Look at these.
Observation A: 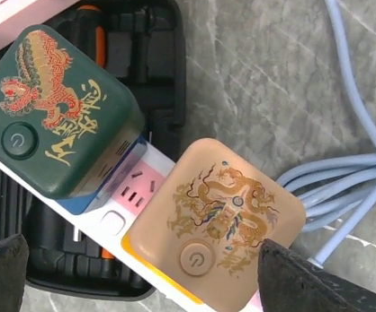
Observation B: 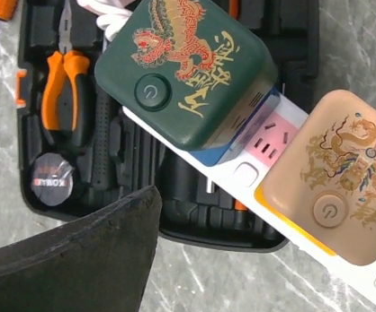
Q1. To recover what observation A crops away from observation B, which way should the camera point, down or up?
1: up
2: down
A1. 2

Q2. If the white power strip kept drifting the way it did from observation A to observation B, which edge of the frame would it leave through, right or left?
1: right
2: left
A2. 1

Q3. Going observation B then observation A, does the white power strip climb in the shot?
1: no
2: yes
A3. 1

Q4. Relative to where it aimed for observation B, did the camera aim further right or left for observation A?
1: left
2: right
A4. 2

